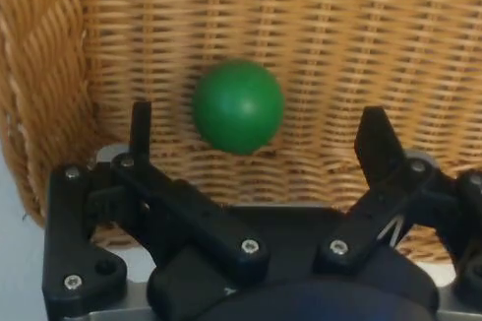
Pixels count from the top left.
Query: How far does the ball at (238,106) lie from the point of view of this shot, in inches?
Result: Approximately 10.7 in
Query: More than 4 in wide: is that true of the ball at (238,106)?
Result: No
